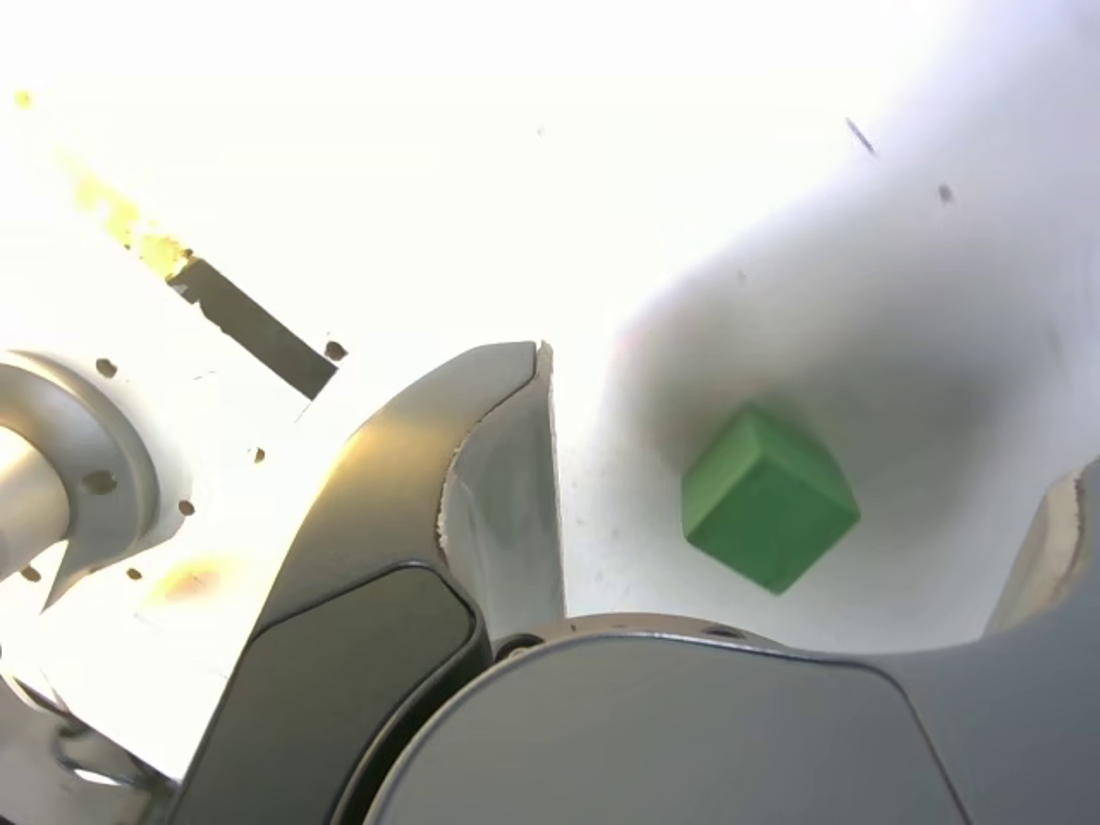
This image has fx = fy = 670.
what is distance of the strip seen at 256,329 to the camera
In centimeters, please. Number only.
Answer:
25.6
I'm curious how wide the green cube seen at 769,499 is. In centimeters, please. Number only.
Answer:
5.2
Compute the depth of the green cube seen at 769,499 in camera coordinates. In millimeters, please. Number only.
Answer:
207
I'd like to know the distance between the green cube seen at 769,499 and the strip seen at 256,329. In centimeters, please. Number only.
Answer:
19.5
